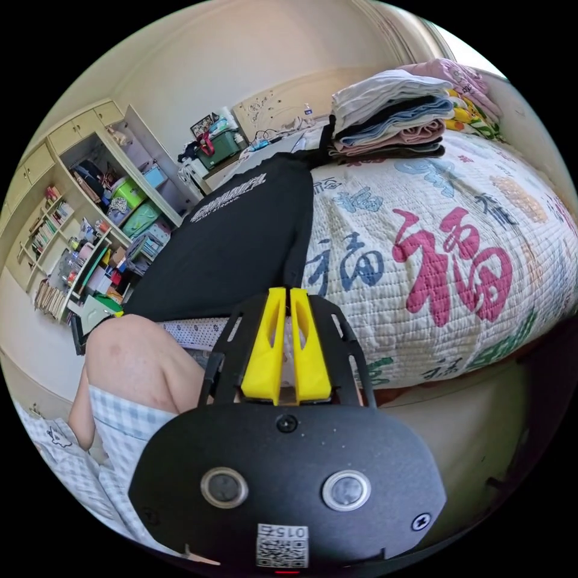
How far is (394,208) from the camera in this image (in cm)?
20.8

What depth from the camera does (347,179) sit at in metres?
0.29

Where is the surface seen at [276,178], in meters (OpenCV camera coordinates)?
(-0.039, -0.321, 0.407)

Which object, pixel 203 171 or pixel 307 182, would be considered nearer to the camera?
pixel 307 182

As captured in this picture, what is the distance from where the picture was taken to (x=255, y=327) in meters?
0.09

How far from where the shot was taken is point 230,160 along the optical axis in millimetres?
1435

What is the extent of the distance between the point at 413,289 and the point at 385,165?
0.32 metres

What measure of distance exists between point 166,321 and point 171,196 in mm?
2912

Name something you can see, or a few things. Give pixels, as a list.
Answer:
- quilted bedspread (457,271)

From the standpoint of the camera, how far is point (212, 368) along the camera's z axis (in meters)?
0.07

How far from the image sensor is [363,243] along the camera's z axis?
190 mm

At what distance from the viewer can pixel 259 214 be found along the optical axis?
0.32 metres

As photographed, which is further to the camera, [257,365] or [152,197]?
[152,197]

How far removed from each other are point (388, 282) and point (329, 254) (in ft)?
0.26

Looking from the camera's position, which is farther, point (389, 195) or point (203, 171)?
point (203, 171)

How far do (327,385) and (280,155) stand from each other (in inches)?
29.81

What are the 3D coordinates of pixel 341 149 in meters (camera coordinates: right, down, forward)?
(0.120, -0.344, 0.305)

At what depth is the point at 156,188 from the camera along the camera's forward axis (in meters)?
1.74
